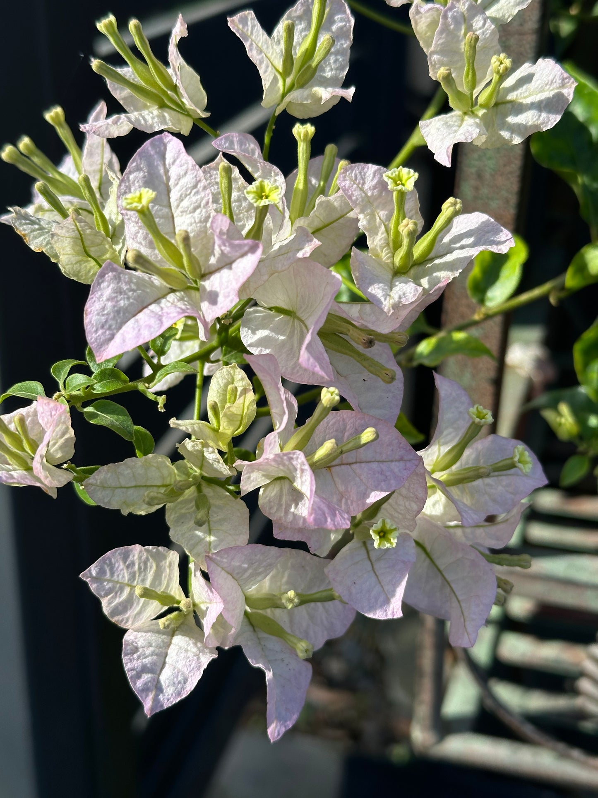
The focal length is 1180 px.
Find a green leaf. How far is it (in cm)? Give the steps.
Location: (449, 348)
Edge pixels: (414, 353), (485, 344)
Size in the image = √((485 - 414)² + (353 - 344)²) = 72 px
Real size ≈ 2.2 cm
Distance = focal length · real size / size in the image = 1180 · 2.2 / 72 = 36.1 cm
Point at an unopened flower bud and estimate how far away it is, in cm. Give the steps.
Location: (470, 65)
Edge pixels: (469, 105), (471, 32)
Size in the image = √((471 - 469)² + (105 - 32)²) = 73 px
Real size ≈ 1.9 cm
Distance = focal length · real size / size in the image = 1180 · 1.9 / 73 = 30.7 cm
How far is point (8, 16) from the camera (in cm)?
35.7
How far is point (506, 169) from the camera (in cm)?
39.8
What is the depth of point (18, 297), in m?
0.378
